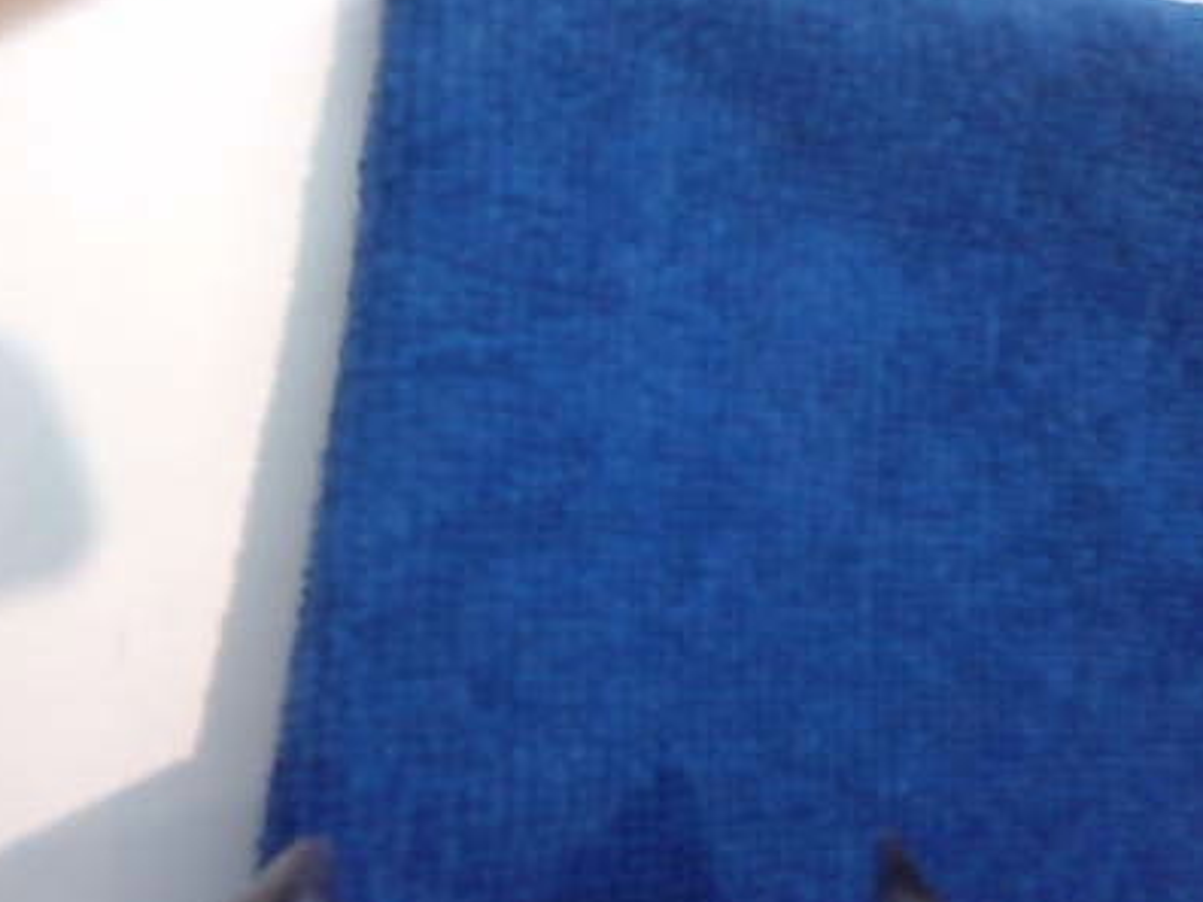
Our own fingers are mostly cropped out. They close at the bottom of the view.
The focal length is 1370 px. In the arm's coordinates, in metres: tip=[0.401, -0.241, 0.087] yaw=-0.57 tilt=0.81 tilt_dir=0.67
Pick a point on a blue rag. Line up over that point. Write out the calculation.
Blue rag: pixel (994, 417)
Spot straight below the gripper: (517, 850)
Gap right in the image ≈ 0.053 m
Gap up in the image ≈ 0.046 m
Image right, in the arm's axes = (cos(yaw), sin(yaw)) = (cos(-0.57), sin(-0.57)) = (0.842, -0.540)
Image up, in the arm's axes = (-sin(yaw), cos(yaw)) = (0.540, 0.842)
Move = gap right × image right + gap up × image up = 0.053 × (0.842, -0.540) + 0.046 × (0.540, 0.842) = (0.069, 0.010) m
Target = tip + move = (0.401, -0.241) + (0.069, 0.010) = (0.470, -0.231) m
Length of the move = √(0.069² + 0.010²) = 0.070 m
Lined up before the move (within 0.02 m)? 0.070 ≥ 0.02, so no
